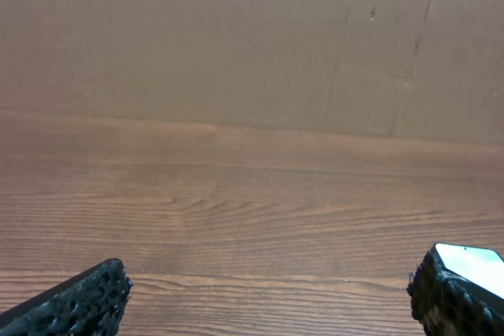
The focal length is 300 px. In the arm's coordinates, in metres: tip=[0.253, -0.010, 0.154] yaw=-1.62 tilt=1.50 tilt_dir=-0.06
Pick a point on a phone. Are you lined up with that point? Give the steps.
Phone: at (475, 262)
Spot straight below the gripper: below the image
Gap right in the image ~ 0.242 m
Gap up in the image ~ 0.172 m
Image right, in the arm's axes = (cos(yaw), sin(yaw)) = (cos(-1.62), sin(-1.62)) = (-0.049, -0.999)
Image up, in the arm's axes = (-sin(yaw), cos(yaw)) = (0.999, -0.049)
Move = gap right * image right + gap up * image up = 0.242 * (-0.049, -0.999) + 0.172 * (0.999, -0.049) = (0.160, -0.250) m
New position = tip + move = (0.253, -0.010) + (0.160, -0.250) = (0.413, -0.260) m
Distance to move = sqrt(0.160**2 + (-0.250)**2) = 0.297 m
Lined up (within 0.02 m)? 0.297 >= 0.02, so no
